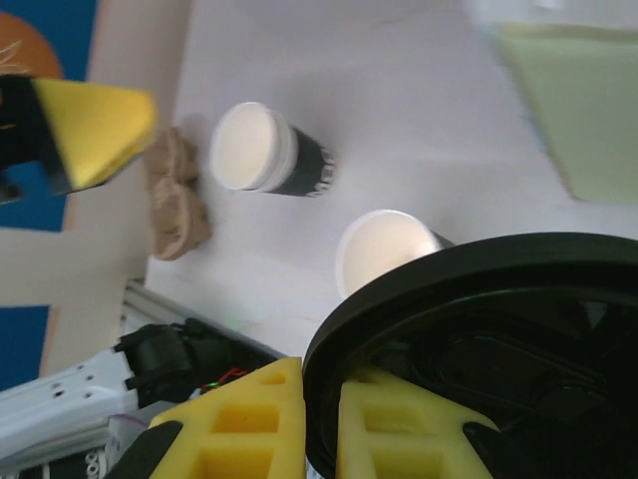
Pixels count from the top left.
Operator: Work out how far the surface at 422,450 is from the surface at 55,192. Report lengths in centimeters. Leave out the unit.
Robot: 22.4
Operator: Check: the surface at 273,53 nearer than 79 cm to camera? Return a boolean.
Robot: True
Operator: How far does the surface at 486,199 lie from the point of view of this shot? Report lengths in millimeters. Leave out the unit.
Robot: 361
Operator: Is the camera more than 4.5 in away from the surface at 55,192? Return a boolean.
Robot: True
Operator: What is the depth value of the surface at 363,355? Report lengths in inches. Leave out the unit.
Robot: 2.8
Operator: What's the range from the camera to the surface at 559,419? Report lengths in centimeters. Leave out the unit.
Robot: 9.0
